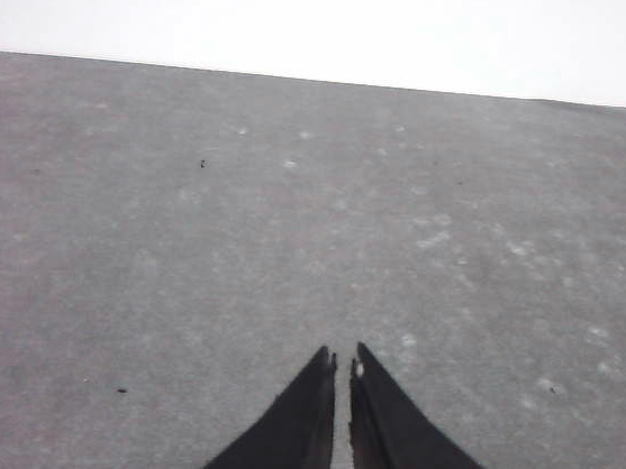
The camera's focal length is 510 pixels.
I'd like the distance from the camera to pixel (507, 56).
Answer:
About 683 mm.
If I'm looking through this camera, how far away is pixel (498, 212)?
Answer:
437 mm from the camera.
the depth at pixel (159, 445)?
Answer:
227 mm.
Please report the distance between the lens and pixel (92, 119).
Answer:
It's about 517 mm away.
